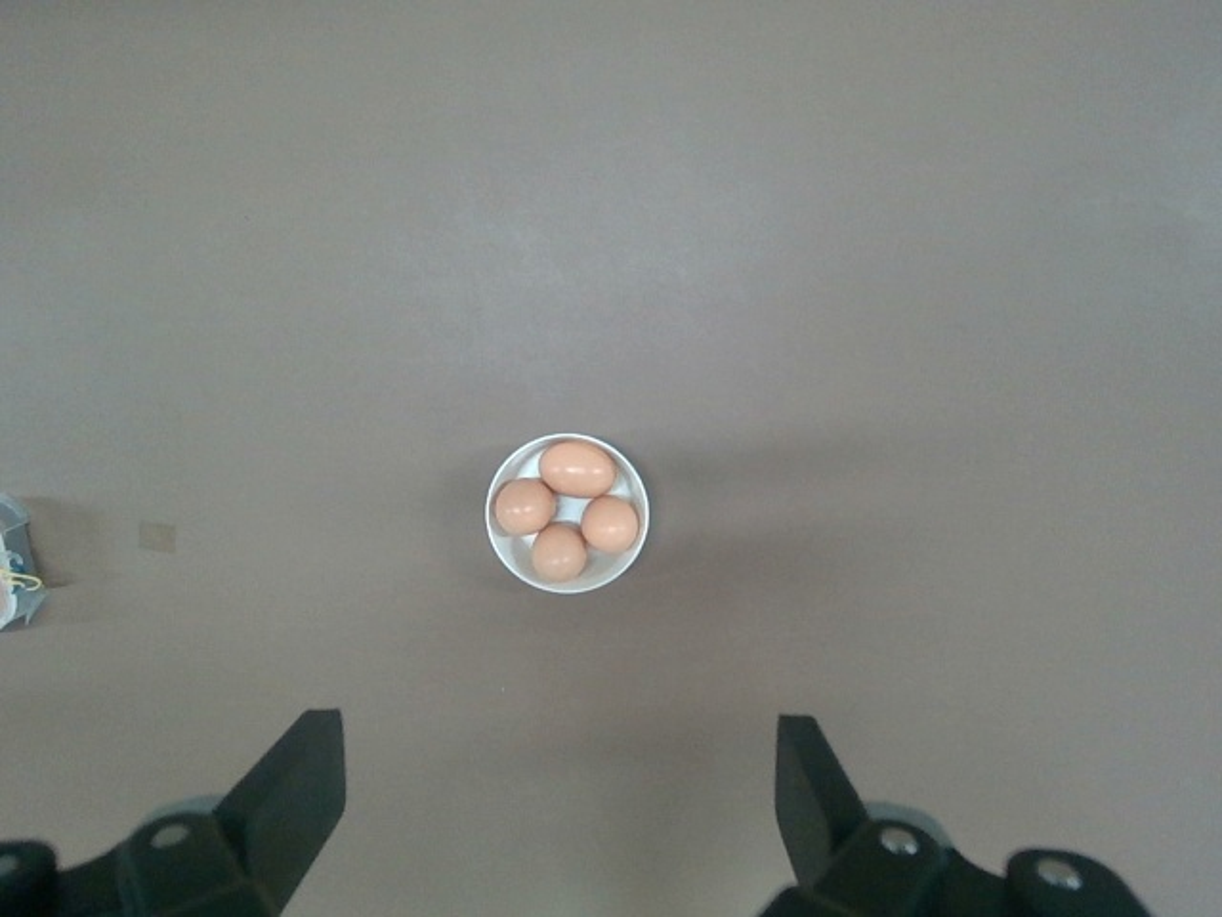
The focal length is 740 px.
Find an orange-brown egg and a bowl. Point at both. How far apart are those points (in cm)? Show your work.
Orange-brown egg: at (608, 520), depth ≈ 54.1 cm
Bowl: at (604, 568), depth ≈ 55.4 cm
Gap in the image plane ≈ 3.7 cm
Depth gap = 55.4 - 54.1 = 1.3 cm
Straight-line distance = √(gap in the image plane² + depth gap²) = √(3.7² + 1.3²) = 3.9 cm
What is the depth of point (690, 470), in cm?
58.0
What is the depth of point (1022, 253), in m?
0.554
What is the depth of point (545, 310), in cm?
56.1
